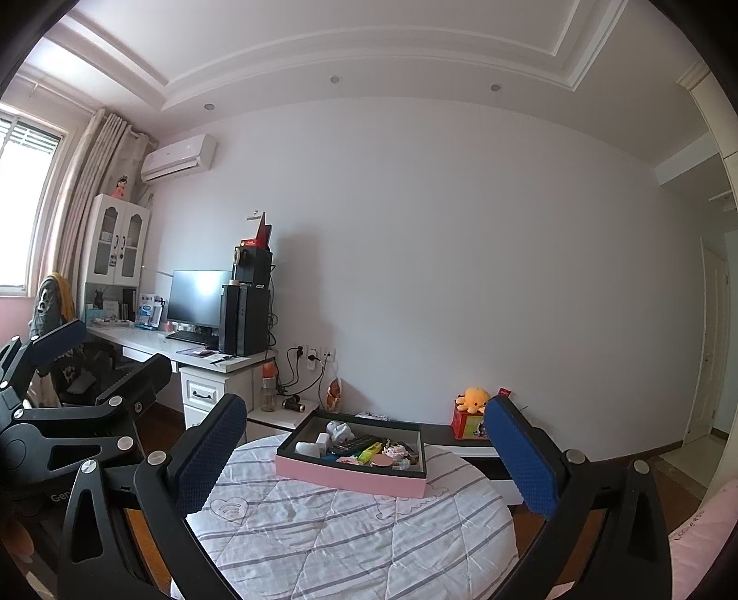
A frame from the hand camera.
[INFO] farthest of the black remote seen at <352, 444> and the quilted round worktop seen at <346, 530>: The black remote.
[INFO] pixel <205, 479> camera depth: 0.07 meters.
[INFO] pixel <527, 480> camera depth: 0.07 meters.
[INFO] lens-to-pixel <377, 72> distance: 1.33 meters.
